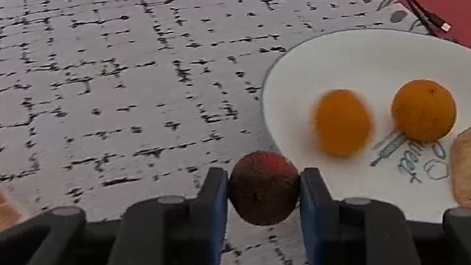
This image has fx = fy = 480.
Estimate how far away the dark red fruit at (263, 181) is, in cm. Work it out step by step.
True size: about 2.3 cm
Opposite edges: (263, 151), (263, 225)
Size in pixels = 225 - 151 = 74 px
Depth = focal length * true size / size in pixels = 480 * 2.3 / 74 = 14.9 cm
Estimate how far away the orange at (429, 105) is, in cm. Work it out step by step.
True size: about 4.0 cm
Opposite edges: (402, 132), (446, 89)
Size in pixels = sqrt((446 - 402)^2 + (132 - 89)^2) = 62 px
Depth = focal length * true size / size in pixels = 480 * 4.0 / 62 = 31.0 cm
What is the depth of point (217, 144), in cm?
29.1
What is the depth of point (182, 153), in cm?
28.0
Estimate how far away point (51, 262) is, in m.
0.072
